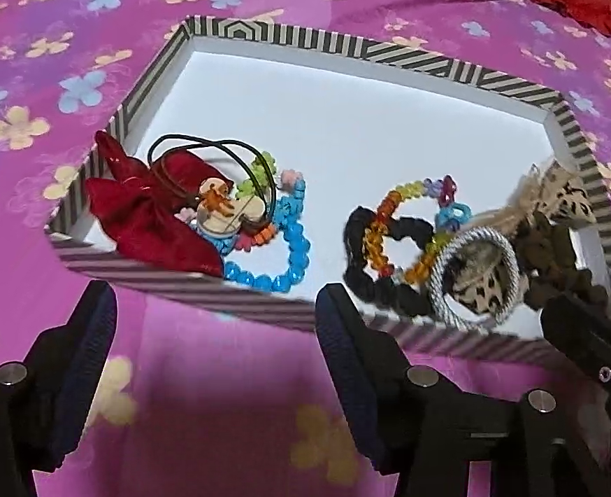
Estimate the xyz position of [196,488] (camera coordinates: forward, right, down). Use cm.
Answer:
(16.2, -4.1, 10.5)

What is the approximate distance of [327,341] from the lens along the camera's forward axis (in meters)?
0.115

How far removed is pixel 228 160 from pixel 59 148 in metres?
0.121

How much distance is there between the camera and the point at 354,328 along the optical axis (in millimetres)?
103

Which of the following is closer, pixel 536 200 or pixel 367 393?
pixel 367 393

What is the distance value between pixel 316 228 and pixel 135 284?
0.341 ft

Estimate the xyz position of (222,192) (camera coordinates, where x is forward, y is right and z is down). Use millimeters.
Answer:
(224, -44, -30)

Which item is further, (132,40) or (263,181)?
(132,40)

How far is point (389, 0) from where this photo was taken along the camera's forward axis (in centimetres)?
40.4

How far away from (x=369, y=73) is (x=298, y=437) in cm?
27.2

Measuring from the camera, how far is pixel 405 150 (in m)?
0.292

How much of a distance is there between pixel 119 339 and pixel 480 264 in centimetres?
19.3

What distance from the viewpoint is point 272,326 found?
211mm

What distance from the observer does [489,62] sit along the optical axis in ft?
1.291

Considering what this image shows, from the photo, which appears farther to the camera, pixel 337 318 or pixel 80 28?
pixel 80 28

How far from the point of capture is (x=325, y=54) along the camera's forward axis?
319 millimetres

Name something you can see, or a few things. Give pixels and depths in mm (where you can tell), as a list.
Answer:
- black scrunchie [374,285]: 218 mm
- red bow [150,215]: 185 mm
- rainbow bead bracelet [405,222]
- striped tray [360,58]: 318 mm
- blue bead bracelet [286,254]

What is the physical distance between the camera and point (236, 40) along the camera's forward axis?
0.318 meters
